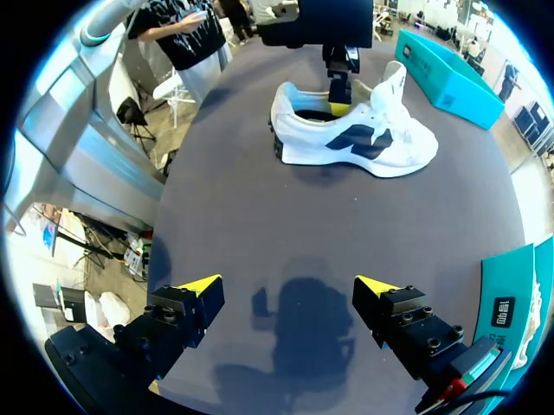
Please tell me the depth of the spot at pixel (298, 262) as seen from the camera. 0.242 m
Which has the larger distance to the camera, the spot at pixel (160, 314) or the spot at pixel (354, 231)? the spot at pixel (354, 231)
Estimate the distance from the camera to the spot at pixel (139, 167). 0.462 m
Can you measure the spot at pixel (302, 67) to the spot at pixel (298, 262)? 0.514 m
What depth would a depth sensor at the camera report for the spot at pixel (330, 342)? 0.199 m
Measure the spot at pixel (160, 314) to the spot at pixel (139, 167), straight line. 0.647 m
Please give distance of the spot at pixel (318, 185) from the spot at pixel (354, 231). 0.088 m
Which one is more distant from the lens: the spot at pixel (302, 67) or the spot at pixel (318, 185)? the spot at pixel (302, 67)
